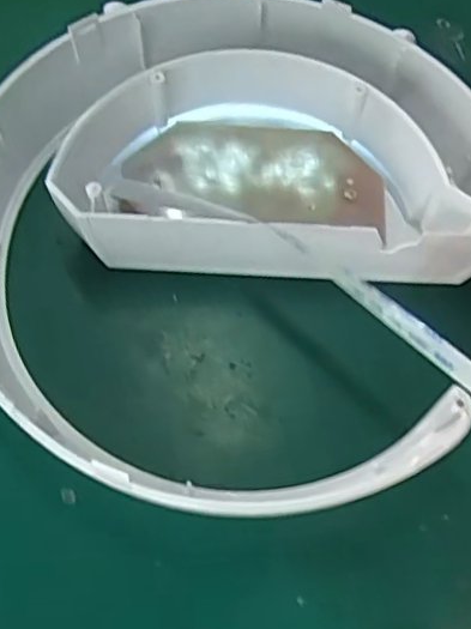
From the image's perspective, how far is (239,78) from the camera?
0.223m

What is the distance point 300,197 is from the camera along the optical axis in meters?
0.220

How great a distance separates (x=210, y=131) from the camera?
0.753 feet

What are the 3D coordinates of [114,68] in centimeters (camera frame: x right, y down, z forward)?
(-3.7, -7.5, 22.8)

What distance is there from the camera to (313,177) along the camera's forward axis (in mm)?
222

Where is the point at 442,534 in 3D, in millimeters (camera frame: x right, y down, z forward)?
(55, 58, 186)

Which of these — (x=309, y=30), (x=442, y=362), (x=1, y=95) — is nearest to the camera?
(x=442, y=362)

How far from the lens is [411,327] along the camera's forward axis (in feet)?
0.564

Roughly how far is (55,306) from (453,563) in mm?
135

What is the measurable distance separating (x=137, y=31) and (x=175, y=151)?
0.124 ft

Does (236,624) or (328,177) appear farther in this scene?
(328,177)

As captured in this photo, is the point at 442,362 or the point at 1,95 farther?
the point at 1,95

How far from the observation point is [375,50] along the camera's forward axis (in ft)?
0.744

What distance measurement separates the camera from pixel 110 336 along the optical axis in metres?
0.217

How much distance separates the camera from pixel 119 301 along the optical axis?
0.717 feet

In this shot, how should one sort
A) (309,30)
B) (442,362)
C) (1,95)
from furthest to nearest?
(309,30), (1,95), (442,362)

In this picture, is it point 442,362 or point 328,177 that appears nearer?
point 442,362

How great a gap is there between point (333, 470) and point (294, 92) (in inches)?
4.57

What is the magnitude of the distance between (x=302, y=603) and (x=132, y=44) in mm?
170

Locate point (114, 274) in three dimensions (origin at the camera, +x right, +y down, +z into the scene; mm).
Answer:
(-36, -12, 218)

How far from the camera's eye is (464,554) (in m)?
0.185

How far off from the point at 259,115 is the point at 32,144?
7.1cm
